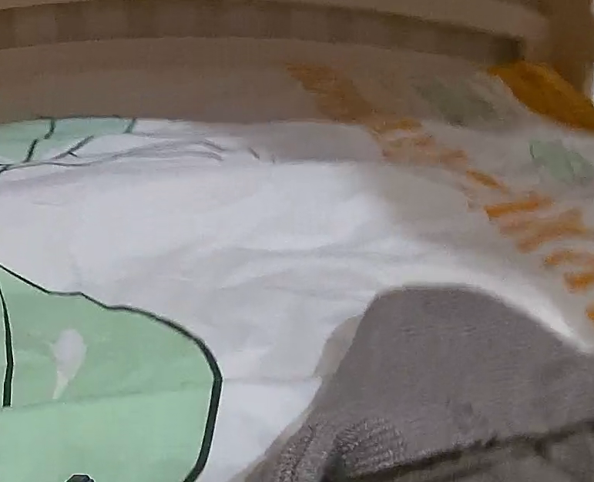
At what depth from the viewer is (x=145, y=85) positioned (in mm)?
772

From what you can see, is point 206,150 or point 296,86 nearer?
point 206,150

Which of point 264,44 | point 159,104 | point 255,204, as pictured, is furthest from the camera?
point 264,44

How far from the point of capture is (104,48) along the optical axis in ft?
2.878

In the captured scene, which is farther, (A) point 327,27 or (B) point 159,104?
(A) point 327,27

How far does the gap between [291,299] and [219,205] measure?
13.1 centimetres

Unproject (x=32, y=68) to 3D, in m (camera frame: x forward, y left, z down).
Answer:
(0.830, 0.407, -0.297)

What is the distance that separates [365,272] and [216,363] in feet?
0.439

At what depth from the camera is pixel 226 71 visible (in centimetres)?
86.0

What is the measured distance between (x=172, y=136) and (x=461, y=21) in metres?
0.738

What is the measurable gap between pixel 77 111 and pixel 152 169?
0.273m

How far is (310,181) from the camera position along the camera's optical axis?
1.535 feet

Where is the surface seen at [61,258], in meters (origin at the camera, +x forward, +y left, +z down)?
(0.347, 0.150, 0.008)

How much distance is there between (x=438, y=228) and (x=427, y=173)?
11.6 cm

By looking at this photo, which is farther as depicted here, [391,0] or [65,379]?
[391,0]

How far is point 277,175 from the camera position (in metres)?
0.470

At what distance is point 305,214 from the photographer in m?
0.433

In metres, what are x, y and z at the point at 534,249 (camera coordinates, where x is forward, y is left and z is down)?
(0.424, -0.186, -0.001)

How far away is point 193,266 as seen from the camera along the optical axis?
1.170ft

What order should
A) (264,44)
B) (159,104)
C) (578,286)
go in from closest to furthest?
(578,286) < (159,104) < (264,44)

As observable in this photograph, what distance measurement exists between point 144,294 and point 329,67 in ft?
2.359

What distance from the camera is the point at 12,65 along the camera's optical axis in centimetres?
82.4

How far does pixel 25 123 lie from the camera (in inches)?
23.88
